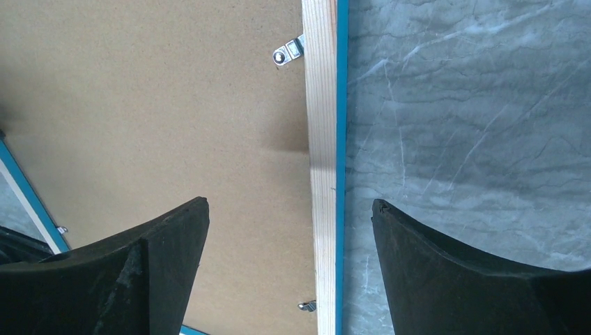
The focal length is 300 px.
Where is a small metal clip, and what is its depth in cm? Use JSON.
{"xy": [290, 51], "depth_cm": 14.8}
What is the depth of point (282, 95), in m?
0.161
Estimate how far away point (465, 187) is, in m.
0.157
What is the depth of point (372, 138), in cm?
16.2
